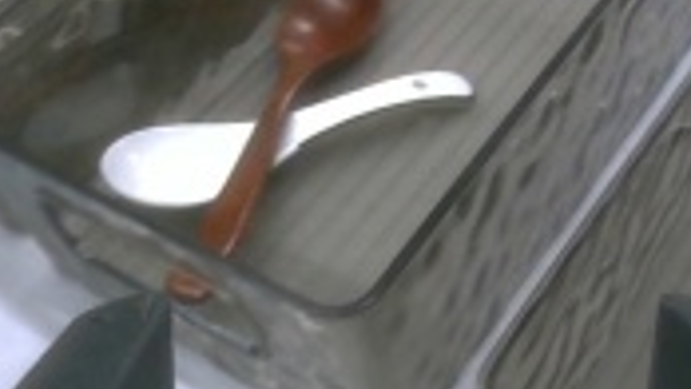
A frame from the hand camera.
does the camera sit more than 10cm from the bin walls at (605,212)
yes
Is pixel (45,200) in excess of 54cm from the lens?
no
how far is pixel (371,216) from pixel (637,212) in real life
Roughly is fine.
11cm
